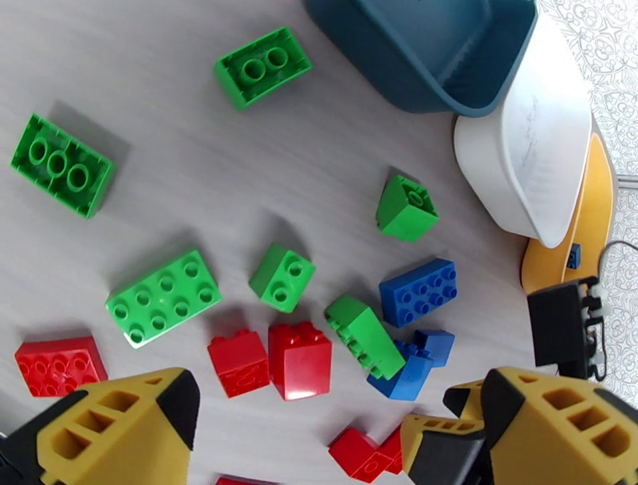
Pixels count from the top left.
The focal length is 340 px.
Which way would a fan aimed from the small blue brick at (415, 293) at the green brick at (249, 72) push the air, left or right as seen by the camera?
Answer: Left
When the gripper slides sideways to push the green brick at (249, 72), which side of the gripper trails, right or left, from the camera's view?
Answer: Right
